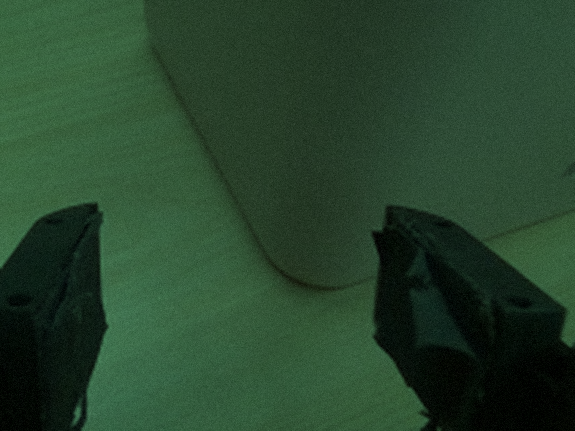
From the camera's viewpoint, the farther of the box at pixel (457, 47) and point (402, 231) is the box at pixel (457, 47).
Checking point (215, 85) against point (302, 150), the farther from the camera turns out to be point (215, 85).
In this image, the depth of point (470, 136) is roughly 6 in.
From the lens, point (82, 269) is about 3 in away.
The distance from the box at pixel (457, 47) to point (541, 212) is 4 in.
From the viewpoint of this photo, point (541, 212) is 8 in away.
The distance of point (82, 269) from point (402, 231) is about 2 in.
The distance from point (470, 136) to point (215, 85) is 3 in.
